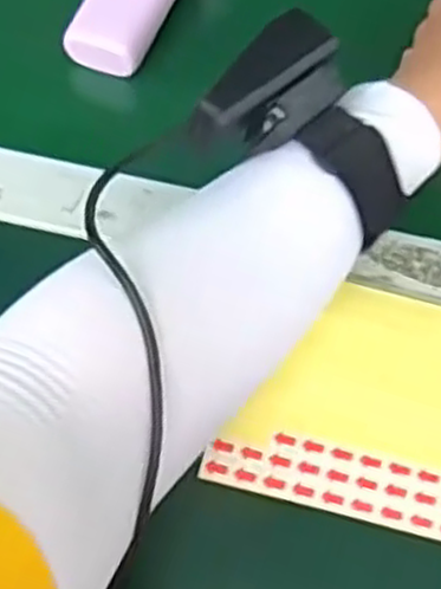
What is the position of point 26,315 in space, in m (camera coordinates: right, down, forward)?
(-0.064, 0.006, 0.298)

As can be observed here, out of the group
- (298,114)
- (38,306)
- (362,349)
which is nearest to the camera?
(38,306)

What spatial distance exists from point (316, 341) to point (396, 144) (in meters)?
0.101

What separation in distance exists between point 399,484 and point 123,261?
15.2 centimetres

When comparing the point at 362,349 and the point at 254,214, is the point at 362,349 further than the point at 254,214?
Yes

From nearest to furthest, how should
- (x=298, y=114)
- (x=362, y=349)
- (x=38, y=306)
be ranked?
(x=38, y=306) < (x=298, y=114) < (x=362, y=349)

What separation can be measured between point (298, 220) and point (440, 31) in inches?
6.27

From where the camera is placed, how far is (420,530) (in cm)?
35.4

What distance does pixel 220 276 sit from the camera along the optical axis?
306mm

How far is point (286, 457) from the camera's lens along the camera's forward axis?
36.7cm

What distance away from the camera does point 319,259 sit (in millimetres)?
332

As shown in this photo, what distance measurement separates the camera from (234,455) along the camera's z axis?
14.44 inches

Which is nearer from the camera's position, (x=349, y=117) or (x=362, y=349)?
(x=349, y=117)

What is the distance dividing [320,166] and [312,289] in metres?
0.047

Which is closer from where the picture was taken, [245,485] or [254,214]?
[254,214]

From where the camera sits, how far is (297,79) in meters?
0.331

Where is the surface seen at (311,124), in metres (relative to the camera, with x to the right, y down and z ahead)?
(0.035, -0.066, 0.333)

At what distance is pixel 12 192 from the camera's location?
1.444 ft

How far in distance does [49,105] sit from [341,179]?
48.3 cm

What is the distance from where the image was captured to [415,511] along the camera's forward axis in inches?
14.04

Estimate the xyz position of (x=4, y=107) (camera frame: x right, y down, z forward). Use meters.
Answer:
(-0.181, -0.158, 0.739)

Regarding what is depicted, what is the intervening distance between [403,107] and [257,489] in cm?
16.6

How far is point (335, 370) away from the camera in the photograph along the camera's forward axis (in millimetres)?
393
